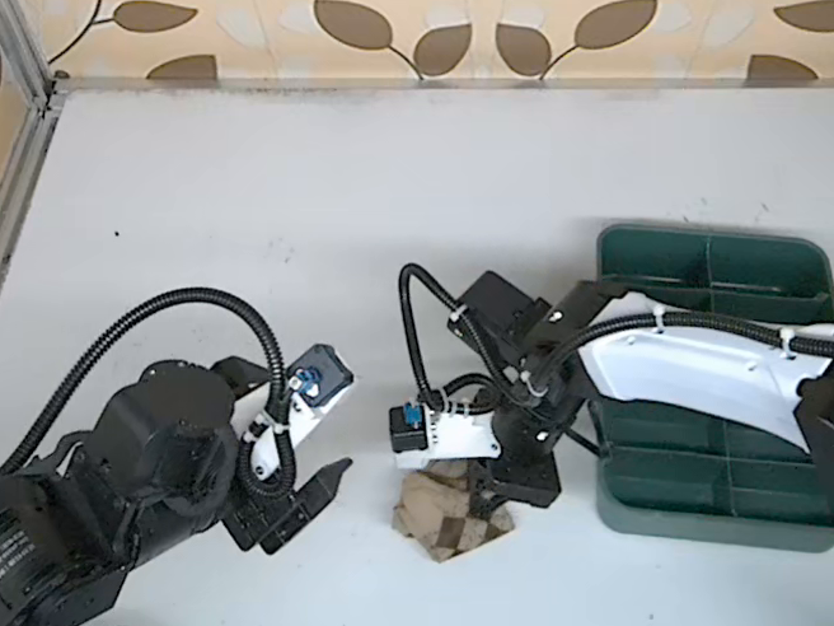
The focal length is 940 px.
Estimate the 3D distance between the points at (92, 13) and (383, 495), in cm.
70.5
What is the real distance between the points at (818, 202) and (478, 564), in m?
0.587
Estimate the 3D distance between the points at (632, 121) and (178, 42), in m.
0.594
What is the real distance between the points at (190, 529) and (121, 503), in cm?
7.4
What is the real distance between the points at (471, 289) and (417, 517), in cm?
21.5
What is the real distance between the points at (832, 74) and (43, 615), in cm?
113.7
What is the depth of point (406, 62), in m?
1.240
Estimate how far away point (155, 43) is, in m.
1.214
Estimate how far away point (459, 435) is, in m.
0.783
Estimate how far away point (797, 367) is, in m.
0.538
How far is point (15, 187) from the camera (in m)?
1.185
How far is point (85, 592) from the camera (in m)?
0.479
